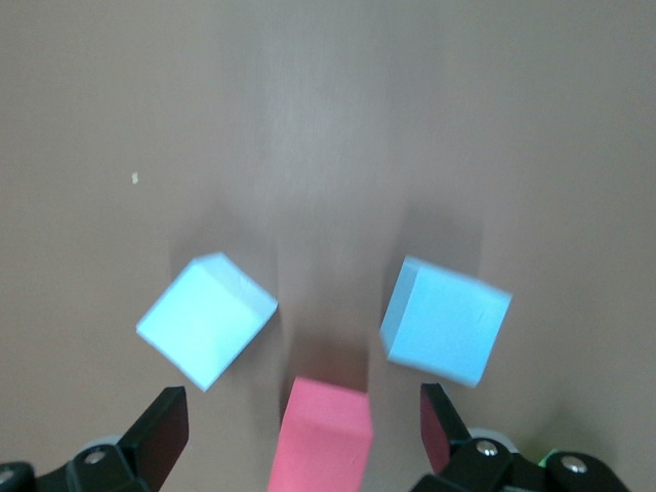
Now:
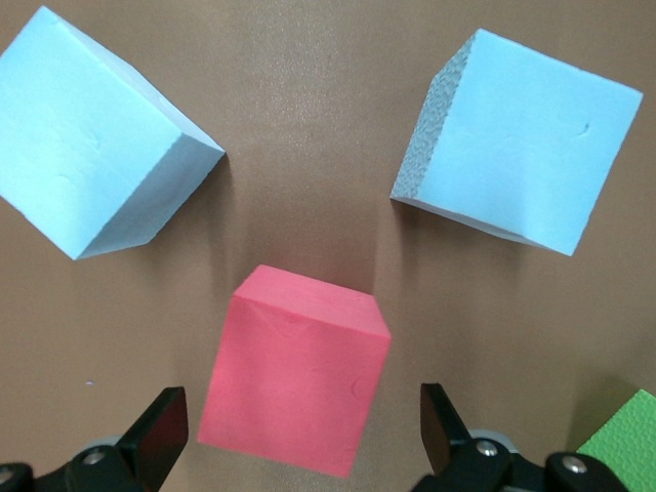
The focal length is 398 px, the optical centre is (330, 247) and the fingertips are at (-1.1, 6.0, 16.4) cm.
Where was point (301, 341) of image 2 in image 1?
[324, 435]
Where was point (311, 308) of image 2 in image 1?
[328, 415]
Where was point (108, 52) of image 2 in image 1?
[222, 265]
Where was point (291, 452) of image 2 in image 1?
out of view
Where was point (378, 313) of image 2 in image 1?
[368, 410]
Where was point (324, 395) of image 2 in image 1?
[337, 467]
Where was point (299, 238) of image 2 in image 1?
[322, 352]
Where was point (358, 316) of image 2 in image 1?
[355, 417]
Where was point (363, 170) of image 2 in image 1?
[363, 310]
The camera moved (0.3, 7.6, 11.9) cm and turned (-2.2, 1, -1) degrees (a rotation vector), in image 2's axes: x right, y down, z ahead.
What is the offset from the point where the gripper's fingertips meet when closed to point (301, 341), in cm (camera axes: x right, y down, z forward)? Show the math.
In image 1: (324, 435)
Lens distortion: small
Without the rotation = (324, 435) rotated by (2.2, -1, 1) degrees = (314, 417)
Parallax in y = 417 - 341 = 76 px
Pixels from centre = 417 - 247 = 170 px
Depth = (focal length * move down - pixels from centre * move ahead) / parallax = (398 * 7.6 - 170 * 11.9) / 76 = (3024.8 - 2023) / 76 = 1001.8 / 76 = 13.2 cm
Right of the camera = (x - centre x) * depth / focal length = (301 - 330) * 13.2 / 398 = -1.0 cm
Down from the camera = (y - centre y) * depth / focal length = (341 - 247) * 13.2 / 398 = 3.1 cm
From the fingertips = (right, down, depth) - fingertips = (-1.0, 3.1, 13.2) - (-1.1, 6.0, 16.4) = (0.1, -2.9, -3.2) cm
Would the fingertips close on that exact spot? no
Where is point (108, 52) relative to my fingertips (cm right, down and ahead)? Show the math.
In image 1: (222, 265)
Lens distortion: small
Without the rotation = (222, 265) rotated by (2.2, -1, 1) degrees = (214, 248)
Parallax in y = 248 - 52 = 196 px
Pixels from centre = 248 - 247 = 1 px
Depth = (focal length * move down - pixels from centre * move ahead) / parallax = (398 * 7.6 - 1 * 11.9) / 196 = (3024.8 - 11.9) / 196 = 3012.9 / 196 = 15.4 cm
Right of the camera = (x - centre x) * depth / focal length = (108 - 330) * 15.4 / 398 = -8.6 cm
Down from the camera = (y - centre y) * depth / focal length = (52 - 247) * 15.4 / 398 = -7.5 cm
From the fingertips = (right, down, depth) - fingertips = (-8.6, -7.5, 15.4) - (-1.1, 6.0, 16.4) = (-7.5, -13.5, -1.0) cm
Would the fingertips close on that exact spot? no
